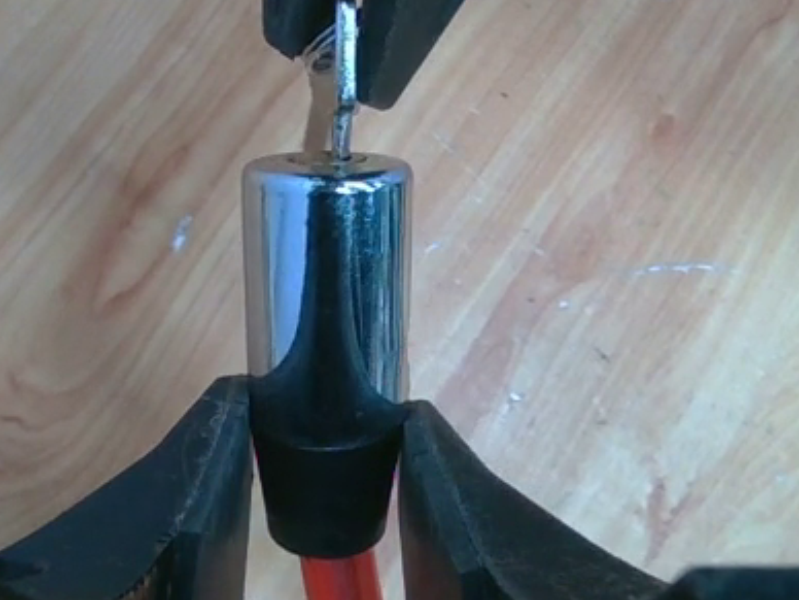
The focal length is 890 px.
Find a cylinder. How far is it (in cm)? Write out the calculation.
Position in the image: (326, 203)
Edges: (327, 153), (327, 555)
Apparent size = 555 - 153 = 402 px
Real size ≈ 5.9 cm
Depth = focal length * real size / apparent size = 890 * 5.9 / 402 = 13.1 cm
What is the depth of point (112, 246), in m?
0.225
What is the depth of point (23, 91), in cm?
22.6
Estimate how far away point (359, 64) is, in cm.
12.3
